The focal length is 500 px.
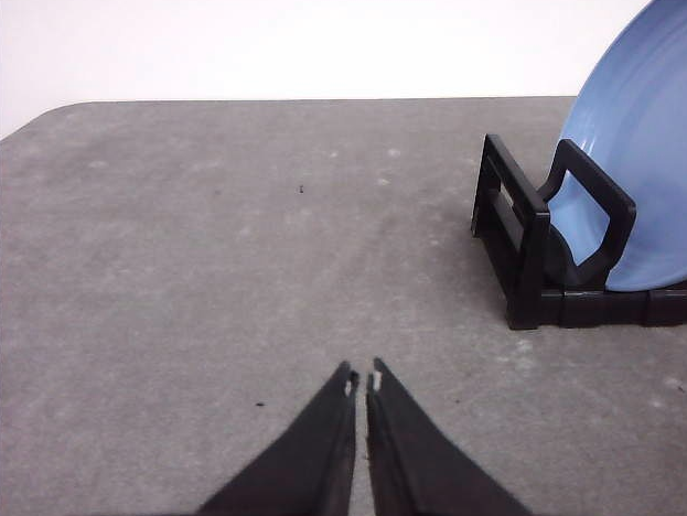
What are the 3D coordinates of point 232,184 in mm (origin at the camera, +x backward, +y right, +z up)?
(-472, -104, 69)

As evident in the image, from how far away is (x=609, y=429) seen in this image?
0.781 feet

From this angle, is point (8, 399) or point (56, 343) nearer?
point (8, 399)

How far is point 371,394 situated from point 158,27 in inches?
26.56

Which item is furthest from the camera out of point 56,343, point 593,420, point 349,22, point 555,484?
point 349,22

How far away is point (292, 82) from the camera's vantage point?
686 millimetres

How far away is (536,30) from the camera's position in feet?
2.137

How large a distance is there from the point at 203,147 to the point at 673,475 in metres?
0.499

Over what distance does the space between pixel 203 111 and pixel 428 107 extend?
0.292 metres

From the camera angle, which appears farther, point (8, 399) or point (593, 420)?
point (8, 399)

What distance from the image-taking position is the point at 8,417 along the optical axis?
25.5 cm

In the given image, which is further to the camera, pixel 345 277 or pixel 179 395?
pixel 345 277

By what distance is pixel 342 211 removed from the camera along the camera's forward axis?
426mm

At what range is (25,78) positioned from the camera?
2.222ft

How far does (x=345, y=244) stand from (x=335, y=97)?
1.249 feet

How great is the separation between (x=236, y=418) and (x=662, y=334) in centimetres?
24.7

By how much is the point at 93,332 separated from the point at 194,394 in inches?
3.41

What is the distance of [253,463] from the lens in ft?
0.265

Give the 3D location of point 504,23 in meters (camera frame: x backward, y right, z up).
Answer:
(-0.646, 0.209, 0.305)

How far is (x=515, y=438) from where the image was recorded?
0.773 ft

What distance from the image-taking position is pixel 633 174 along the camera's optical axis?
33.7 centimetres

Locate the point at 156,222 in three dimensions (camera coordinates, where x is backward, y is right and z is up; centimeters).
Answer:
(-41.4, -15.2, 2.9)

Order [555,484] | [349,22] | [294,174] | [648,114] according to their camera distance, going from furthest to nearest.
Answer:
[349,22], [294,174], [648,114], [555,484]
